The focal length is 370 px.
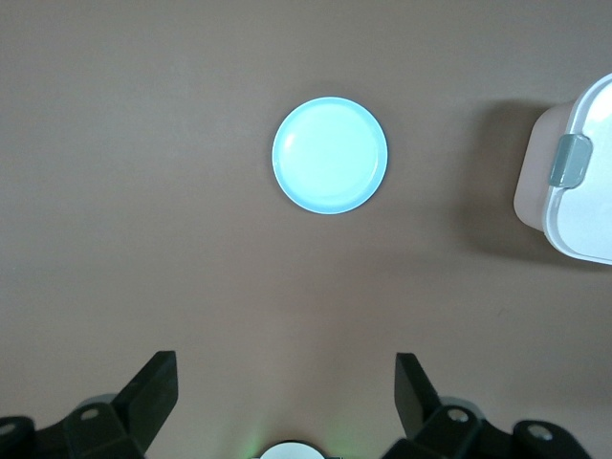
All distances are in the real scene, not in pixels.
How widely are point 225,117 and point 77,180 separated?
0.281m

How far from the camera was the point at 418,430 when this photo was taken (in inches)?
4.26

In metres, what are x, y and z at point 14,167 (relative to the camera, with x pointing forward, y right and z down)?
(0.635, -0.509, -0.114)

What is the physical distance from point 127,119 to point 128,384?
600 mm

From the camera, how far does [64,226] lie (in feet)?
2.141

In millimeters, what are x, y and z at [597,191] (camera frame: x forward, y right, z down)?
(463, 363, -53)

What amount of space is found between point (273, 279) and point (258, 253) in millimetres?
54

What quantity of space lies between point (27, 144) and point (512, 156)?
817mm

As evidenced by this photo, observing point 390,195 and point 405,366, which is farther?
point 390,195

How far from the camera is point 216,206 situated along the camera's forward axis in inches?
25.14

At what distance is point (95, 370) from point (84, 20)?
24.30 inches

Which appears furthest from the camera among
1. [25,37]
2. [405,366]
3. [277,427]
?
[277,427]

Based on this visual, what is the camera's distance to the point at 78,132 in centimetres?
62.1

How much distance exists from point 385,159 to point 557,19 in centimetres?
33.5

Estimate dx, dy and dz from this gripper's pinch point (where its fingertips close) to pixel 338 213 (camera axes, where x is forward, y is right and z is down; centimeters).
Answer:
(47.1, 6.0, -9.6)

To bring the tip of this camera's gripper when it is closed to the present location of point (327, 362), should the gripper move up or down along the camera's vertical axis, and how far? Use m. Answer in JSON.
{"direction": "down", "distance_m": 0.179}

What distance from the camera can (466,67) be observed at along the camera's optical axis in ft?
1.917

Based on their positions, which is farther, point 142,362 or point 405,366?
point 142,362

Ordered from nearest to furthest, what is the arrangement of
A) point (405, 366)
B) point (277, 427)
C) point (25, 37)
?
point (405, 366), point (25, 37), point (277, 427)

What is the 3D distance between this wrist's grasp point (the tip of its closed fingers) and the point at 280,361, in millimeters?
558

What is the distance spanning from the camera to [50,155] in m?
0.629

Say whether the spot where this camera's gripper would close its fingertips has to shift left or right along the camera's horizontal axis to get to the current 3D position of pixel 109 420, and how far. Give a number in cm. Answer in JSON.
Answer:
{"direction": "left", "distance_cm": 4.5}

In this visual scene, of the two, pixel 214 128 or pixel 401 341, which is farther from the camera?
pixel 401 341

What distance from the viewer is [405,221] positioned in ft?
2.082

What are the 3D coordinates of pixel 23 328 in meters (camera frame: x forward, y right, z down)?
(0.693, -0.539, 0.179)

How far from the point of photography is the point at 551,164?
1.627ft

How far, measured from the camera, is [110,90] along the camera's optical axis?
0.606 meters
